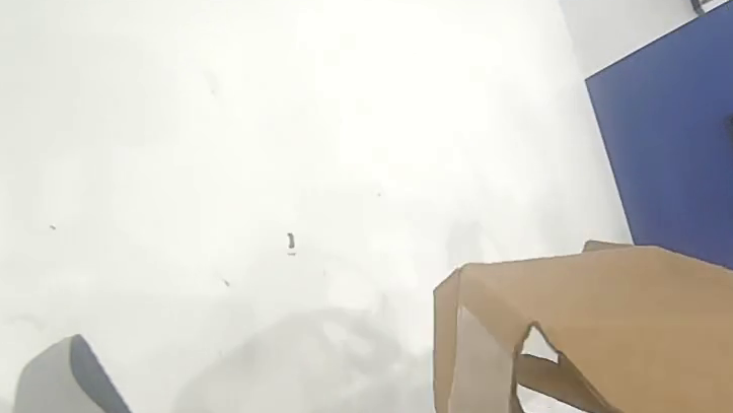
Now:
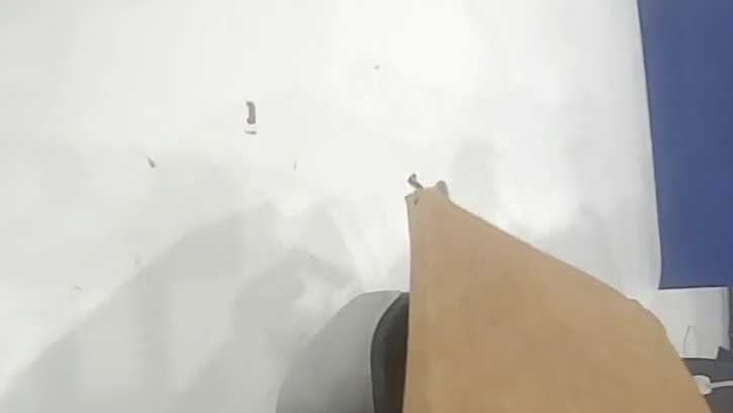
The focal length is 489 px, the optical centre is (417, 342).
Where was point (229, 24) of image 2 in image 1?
[272, 182]
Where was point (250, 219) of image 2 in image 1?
[296, 315]
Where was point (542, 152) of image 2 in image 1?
[523, 238]
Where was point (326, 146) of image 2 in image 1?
[347, 256]
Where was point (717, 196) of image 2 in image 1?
[696, 254]
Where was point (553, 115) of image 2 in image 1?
[528, 207]
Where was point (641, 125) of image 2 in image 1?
[614, 203]
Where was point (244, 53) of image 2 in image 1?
[284, 199]
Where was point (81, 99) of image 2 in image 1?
[181, 244]
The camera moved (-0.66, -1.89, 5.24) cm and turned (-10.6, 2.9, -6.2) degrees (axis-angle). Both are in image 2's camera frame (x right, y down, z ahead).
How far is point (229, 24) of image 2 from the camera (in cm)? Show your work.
Same point in image 1: (272, 182)
Lens distortion: too large to triangulate
Estimated depth ≈ 16.8 cm
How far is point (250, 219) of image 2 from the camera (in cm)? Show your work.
Same point in image 1: (296, 315)
Lens distortion: small
Without the rotation = (296, 315) rotated by (10.6, -2.9, 6.2) degrees = (274, 206)
Parallax in x = 274 - 250 = 24 px
Pixels from centre = 274 - 417 = -143 px
Depth = (focal length × move right - pixels from centre × move ahead) / parallax = (489 × (-0.66) - (-143) × 5.24) / 24 = (-322.74 - (-749.32)) / 24 = 426.58 / 24 = 17.8 cm
